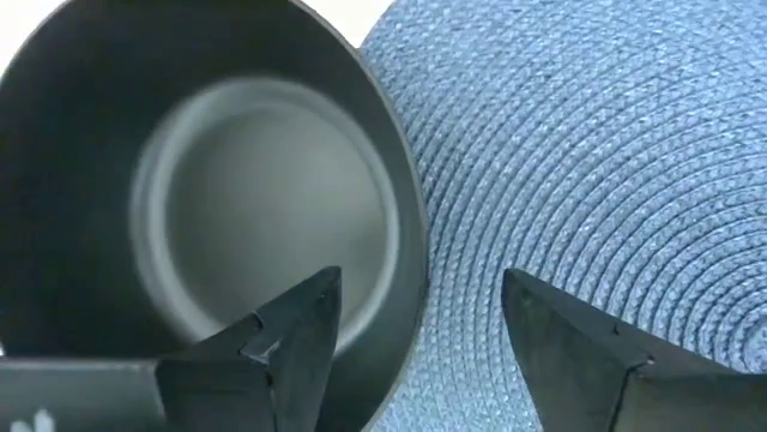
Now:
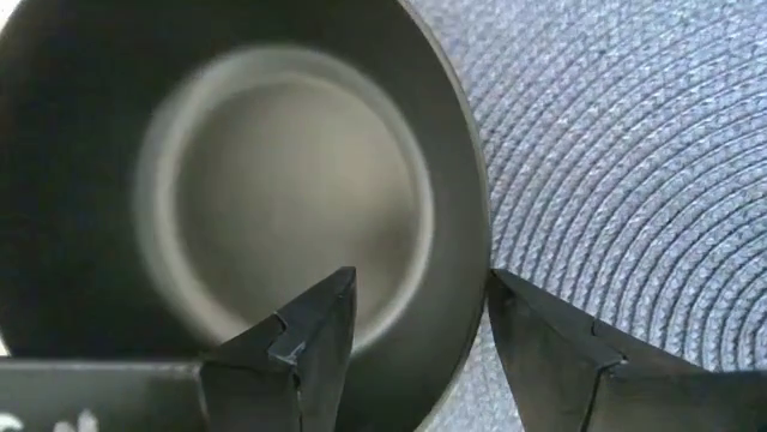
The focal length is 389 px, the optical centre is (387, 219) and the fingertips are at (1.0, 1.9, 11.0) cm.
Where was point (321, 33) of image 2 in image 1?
[297, 66]
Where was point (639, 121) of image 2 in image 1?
[584, 138]
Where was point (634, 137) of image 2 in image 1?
[580, 152]
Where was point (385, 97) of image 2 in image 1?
[351, 122]
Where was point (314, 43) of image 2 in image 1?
[292, 76]
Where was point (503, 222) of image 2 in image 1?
[465, 232]
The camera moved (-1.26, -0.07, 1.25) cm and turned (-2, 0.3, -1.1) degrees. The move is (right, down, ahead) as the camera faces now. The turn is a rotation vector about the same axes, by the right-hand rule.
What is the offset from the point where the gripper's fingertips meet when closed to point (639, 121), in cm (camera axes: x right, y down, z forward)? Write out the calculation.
Same point in image 1: (584, 138)
Lens distortion: small
With the camera's turn undone = (584, 138) rotated by (2, -0.3, 1.1) degrees = (585, 128)
Disparity in x = 585 - 639 = -54 px
Pixels from centre = 585 - 387 = 198 px
Depth = (focal length * move right - pixels from centre * move ahead) / disparity = (389 * (-1.26) - 198 * 1.25) / (-54) = (-490.14 - 247.5) / (-54) = -737.64 / (-54) = 13.7 cm
Right of the camera = (x - centre x) * depth / focal length = (639 - 387) * 13.7 / 389 = 8.9 cm
Down from the camera = (y - centre y) * depth / focal length = (121 - 219) * 13.7 / 389 = -3.5 cm
From the fingertips = (right, down, depth) - fingertips = (8.9, -3.5, 13.7) - (1.0, 1.9, 11.0) = (7.9, -5.4, 2.7) cm
Between the fingers? no
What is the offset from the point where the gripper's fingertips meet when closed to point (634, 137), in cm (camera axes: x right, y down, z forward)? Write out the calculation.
Same point in image 1: (580, 152)
Lens distortion: small
With the camera's turn undone = (580, 152) rotated by (2, -0.3, 1.1) degrees = (580, 142)
Disparity in x = 580 - 634 = -54 px
Pixels from centre = 580 - 387 = 193 px
Depth = (focal length * move right - pixels from centre * move ahead) / disparity = (389 * (-1.26) - 193 * 1.25) / (-54) = (-490.14 - 241.25) / (-54) = -731.39 / (-54) = 13.5 cm
Right of the camera = (x - centre x) * depth / focal length = (634 - 387) * 13.5 / 389 = 8.6 cm
Down from the camera = (y - centre y) * depth / focal length = (137 - 219) * 13.5 / 389 = -2.8 cm
From the fingertips = (right, down, depth) - fingertips = (8.6, -2.8, 13.5) - (1.0, 1.9, 11.0) = (7.6, -4.7, 2.5) cm
Between the fingers? no
